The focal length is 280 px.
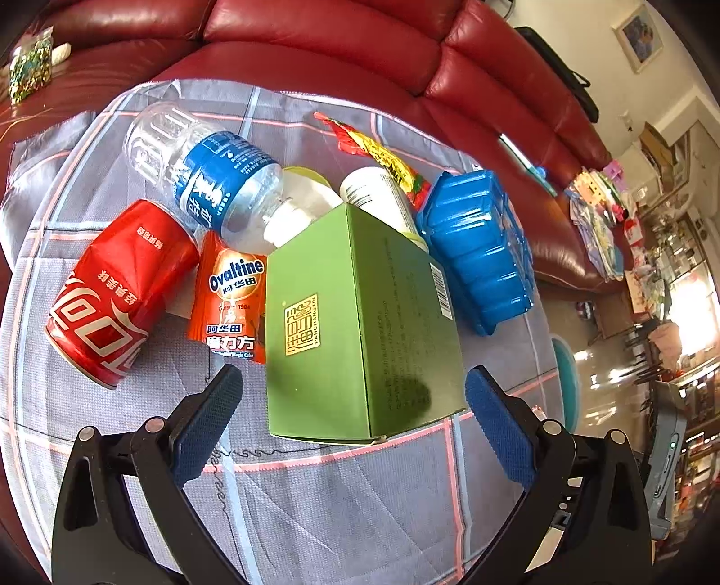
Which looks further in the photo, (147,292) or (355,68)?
(355,68)

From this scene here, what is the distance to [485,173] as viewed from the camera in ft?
0.69

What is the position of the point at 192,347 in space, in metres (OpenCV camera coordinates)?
(-0.096, 0.033, 0.144)

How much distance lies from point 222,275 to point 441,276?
130 millimetres

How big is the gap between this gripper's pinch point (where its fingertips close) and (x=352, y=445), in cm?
7.2

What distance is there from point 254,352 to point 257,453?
65 millimetres

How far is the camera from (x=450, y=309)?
163 mm

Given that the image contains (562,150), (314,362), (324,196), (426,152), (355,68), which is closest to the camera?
(314,362)

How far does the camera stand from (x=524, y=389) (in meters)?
0.25

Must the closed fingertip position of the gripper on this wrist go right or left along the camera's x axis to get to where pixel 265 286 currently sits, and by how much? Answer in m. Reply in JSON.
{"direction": "left", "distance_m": 0.046}

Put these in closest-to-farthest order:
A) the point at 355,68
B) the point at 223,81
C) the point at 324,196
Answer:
the point at 324,196, the point at 223,81, the point at 355,68

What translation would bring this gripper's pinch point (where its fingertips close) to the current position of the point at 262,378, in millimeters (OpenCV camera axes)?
(-54, 18, 25)

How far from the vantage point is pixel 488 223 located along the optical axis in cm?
17.5

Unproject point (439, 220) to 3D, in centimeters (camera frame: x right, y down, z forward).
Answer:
(6.6, -5.4, 19.4)

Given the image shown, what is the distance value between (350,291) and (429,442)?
0.15 metres

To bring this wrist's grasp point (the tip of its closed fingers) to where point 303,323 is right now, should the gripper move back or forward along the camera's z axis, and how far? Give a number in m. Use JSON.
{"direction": "back", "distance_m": 0.019}

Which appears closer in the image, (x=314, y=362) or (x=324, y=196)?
(x=314, y=362)

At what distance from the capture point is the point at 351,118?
1.021ft

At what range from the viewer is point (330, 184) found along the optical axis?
0.810ft

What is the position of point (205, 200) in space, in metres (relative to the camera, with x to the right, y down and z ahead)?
(-0.084, -0.053, 0.136)

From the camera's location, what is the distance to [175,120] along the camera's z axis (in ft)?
0.42

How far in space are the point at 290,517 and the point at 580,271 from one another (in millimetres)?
1152

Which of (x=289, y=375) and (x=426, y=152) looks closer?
(x=289, y=375)

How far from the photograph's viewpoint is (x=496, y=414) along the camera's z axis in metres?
0.08

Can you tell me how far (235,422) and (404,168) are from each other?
0.23m

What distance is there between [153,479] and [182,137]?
0.575ft

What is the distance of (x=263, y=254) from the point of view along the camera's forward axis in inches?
6.21
